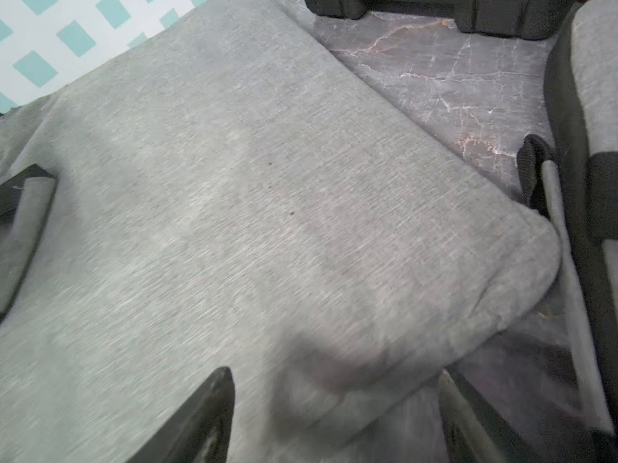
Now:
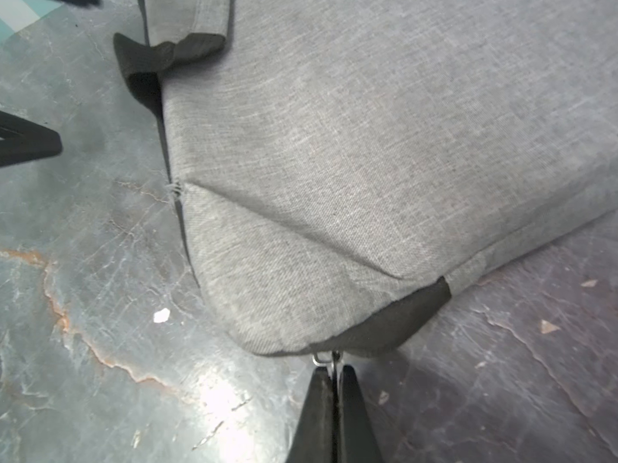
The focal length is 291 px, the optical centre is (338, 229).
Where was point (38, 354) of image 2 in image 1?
out of view
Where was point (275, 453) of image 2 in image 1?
out of view
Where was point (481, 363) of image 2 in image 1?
out of view
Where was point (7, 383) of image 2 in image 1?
out of view
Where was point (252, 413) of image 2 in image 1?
out of view
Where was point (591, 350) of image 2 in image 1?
out of view
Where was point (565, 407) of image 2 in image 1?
out of view
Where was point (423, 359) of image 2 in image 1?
out of view
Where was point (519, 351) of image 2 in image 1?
out of view
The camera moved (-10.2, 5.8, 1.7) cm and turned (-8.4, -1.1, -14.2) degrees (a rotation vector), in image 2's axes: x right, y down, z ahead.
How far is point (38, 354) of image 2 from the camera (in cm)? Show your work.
Same point in image 1: out of view, so can't triangulate
Depth ≈ 14.2 cm
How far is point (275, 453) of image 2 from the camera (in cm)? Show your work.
Same point in image 1: out of view, so can't triangulate
Depth ≈ 10.9 cm
